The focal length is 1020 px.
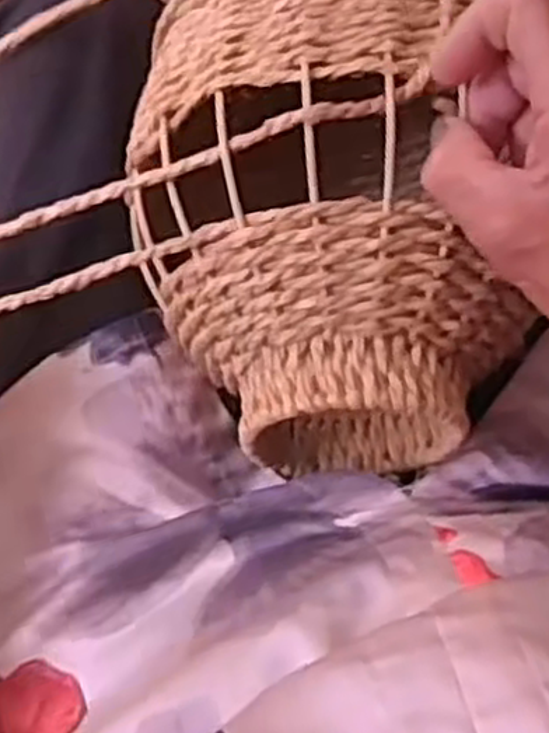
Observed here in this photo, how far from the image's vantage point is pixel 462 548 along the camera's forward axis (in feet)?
1.083

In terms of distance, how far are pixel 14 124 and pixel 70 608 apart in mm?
218

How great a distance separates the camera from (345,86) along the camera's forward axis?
0.343 m

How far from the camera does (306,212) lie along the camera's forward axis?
1.118 feet

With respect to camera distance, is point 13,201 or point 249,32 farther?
point 13,201

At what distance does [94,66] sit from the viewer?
450 millimetres

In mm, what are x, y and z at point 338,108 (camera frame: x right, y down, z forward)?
(21, -87, 337)

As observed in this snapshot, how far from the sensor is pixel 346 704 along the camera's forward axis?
275 mm

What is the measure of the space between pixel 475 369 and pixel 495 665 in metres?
0.135

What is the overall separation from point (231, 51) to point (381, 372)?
12.7 cm

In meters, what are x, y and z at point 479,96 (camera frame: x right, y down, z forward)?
(0.071, -0.094, 0.345)

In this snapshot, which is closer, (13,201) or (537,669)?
(537,669)

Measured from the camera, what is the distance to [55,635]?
0.380m

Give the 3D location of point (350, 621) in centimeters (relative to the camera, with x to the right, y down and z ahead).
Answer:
(2.3, 7.7, 31.6)

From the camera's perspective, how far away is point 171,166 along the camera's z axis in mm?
364

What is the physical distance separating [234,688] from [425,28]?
0.227 m

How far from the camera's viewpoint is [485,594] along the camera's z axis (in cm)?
30.1

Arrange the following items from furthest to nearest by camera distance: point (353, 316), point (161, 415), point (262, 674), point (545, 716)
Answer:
point (161, 415), point (353, 316), point (262, 674), point (545, 716)

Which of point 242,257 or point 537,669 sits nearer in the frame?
point 537,669

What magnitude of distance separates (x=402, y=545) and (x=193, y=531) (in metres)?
0.085

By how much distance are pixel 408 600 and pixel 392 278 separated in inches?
4.13

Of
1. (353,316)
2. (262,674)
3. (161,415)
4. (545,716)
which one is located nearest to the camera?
(545,716)

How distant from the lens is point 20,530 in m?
0.403
